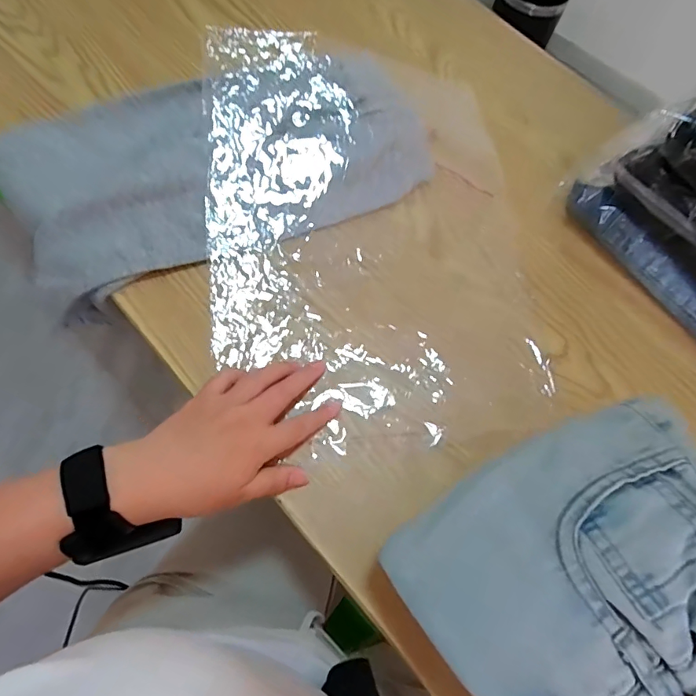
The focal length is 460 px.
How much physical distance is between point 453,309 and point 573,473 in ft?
0.635

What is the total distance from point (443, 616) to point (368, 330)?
0.755 feet

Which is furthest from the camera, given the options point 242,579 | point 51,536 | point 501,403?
point 242,579

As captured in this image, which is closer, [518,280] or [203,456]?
[203,456]

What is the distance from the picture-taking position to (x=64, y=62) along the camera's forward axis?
1.662ft

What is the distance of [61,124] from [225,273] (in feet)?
0.780

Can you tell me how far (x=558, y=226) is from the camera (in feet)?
1.541

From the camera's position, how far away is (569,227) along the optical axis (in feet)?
1.549

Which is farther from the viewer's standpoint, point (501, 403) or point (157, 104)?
point (157, 104)

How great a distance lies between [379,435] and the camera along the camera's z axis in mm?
374

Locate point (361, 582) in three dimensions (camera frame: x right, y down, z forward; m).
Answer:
(0.010, 0.168, 0.330)

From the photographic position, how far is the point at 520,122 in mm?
537

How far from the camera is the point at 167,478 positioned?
0.991 ft

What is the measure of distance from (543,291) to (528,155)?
18.0 cm

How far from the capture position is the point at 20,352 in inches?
44.62

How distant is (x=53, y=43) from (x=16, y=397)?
3.058 feet

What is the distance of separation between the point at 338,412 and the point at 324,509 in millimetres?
76

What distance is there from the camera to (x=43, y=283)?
1.338 feet

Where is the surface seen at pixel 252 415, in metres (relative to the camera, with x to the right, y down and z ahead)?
(-0.071, 0.051, 0.341)

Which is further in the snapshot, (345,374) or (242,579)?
(242,579)

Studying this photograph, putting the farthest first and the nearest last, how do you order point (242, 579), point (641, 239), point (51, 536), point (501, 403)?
point (242, 579)
point (641, 239)
point (501, 403)
point (51, 536)

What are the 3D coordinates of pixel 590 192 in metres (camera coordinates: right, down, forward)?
(0.233, -0.149, 0.442)

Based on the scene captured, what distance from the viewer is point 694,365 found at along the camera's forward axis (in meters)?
0.424
